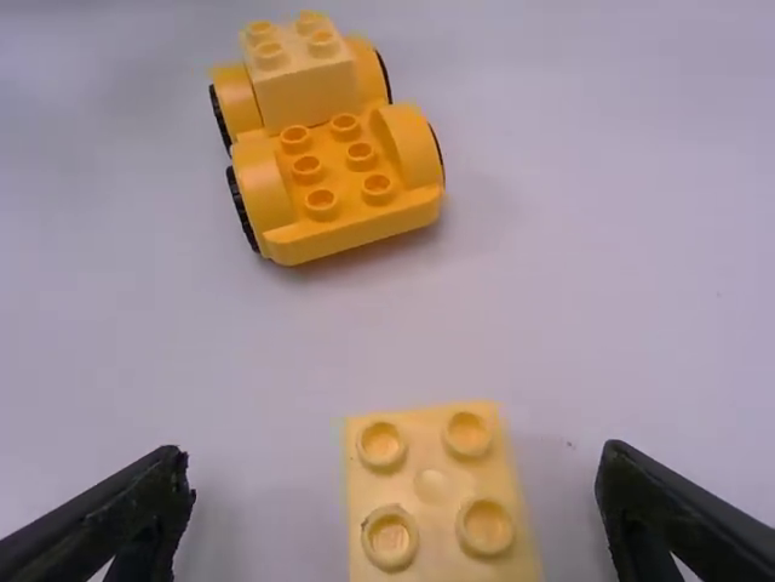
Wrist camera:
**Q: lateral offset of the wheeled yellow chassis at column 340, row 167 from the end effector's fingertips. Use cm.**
Left by 1.6 cm

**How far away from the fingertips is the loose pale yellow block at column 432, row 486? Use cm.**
1.0 cm

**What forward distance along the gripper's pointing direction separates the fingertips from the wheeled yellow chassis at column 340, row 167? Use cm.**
7.5 cm

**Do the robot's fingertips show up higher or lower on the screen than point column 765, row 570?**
Higher

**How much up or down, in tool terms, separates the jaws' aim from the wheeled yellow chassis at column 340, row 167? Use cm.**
Up by 4.5 cm

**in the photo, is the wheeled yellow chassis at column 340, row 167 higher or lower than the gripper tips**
Higher

